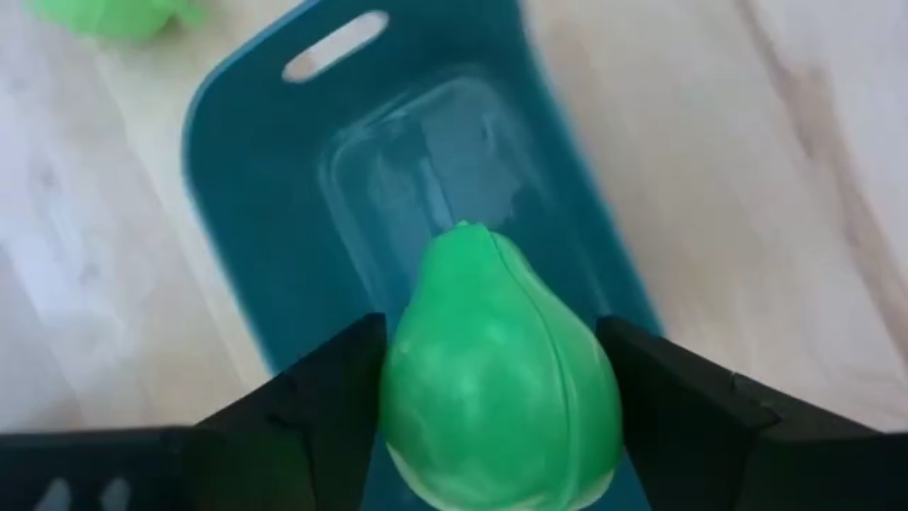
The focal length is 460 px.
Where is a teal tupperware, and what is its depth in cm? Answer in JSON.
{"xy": [345, 161], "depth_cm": 17.3}
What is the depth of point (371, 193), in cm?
17.3
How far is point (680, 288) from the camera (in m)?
0.15
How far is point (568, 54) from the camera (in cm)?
15.5
